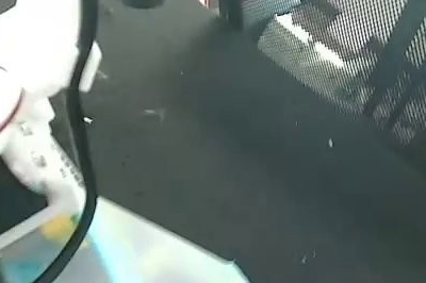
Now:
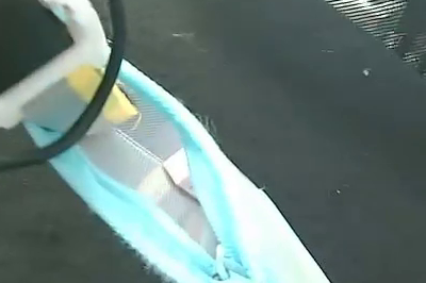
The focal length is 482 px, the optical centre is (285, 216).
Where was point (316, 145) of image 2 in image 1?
[290, 204]
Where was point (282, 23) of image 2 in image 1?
[257, 85]
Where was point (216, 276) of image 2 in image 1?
out of view
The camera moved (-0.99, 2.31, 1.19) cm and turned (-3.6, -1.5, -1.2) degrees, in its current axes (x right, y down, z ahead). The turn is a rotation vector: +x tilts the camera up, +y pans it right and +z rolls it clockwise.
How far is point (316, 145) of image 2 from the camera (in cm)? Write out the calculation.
Match in image 1: (290, 204)
Lens distortion: small
With the camera's turn undone = (290, 204) rotated by (3.6, 1.5, 1.2) degrees = (303, 174)
Shift in y = 174 - 145 = 29 px
Pixels from centre = 174 - 216 = -42 px
Depth = (focal length * move down - pixels from centre * move ahead) / shift = (482 * 2.31 - (-42) * 1.19) / 29 = (1113.42 - (-49.98)) / 29 = 1163.4 / 29 = 40.1 cm
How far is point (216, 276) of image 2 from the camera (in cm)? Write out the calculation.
Match in image 1: out of view, so can't triangulate
Depth ~ 14.0 cm
